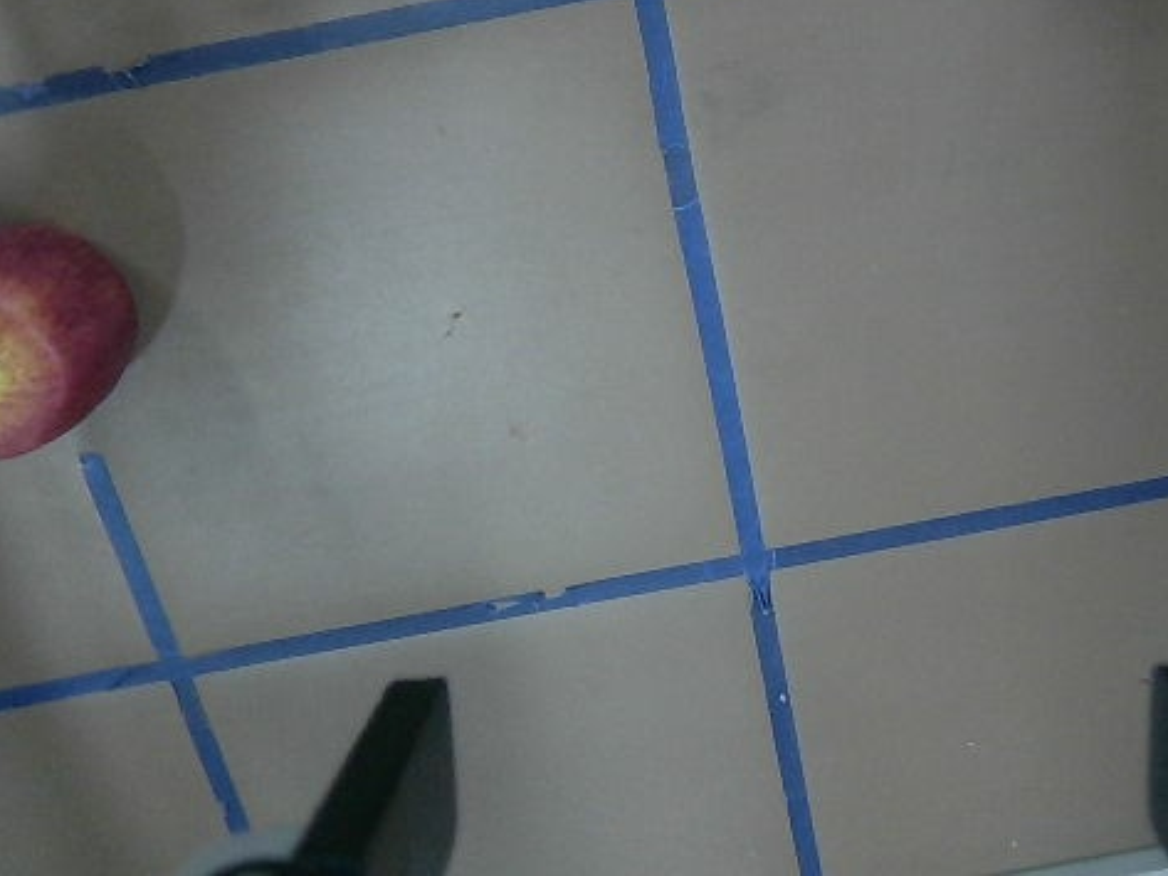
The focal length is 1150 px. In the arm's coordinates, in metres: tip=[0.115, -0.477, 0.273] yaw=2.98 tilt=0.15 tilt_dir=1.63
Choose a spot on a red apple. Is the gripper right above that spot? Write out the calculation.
Red apple: at (25, 322)
Spot straight below the gripper: (716, 251)
Gap right in the picture: about -0.222 m
Gap up in the picture: about -0.002 m
Picture right, in the arm's axes = (cos(yaw), sin(yaw)) = (cos(2.98), sin(2.98)) = (-0.987, 0.161)
Picture up, in the arm's axes = (-sin(yaw), cos(yaw)) = (-0.161, -0.987)
Move = gap right * picture right + gap up * picture up = -0.222 * (-0.987, 0.161) + (-0.002) * (-0.161, -0.987) = (0.219, -0.034) m
Target = tip + move = (0.115, -0.477) + (0.219, -0.034) = (0.334, -0.511) m
Length of the move = sqrt(0.219^2 + (-0.034)^2) = 0.222 m
Lined up (within 0.02 m)? 0.222 >= 0.02, so no
